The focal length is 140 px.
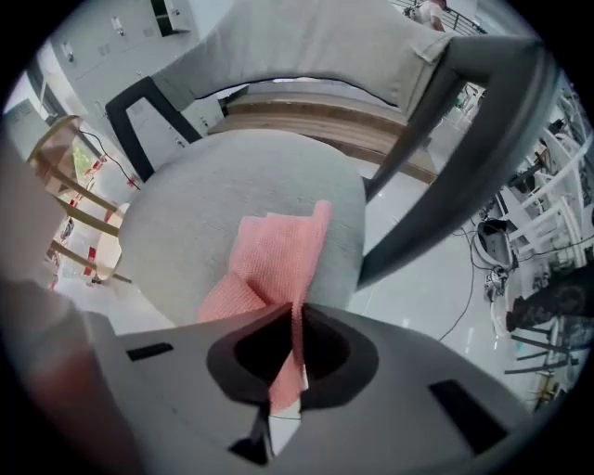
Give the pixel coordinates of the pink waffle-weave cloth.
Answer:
(277, 250)

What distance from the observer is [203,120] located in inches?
32.50
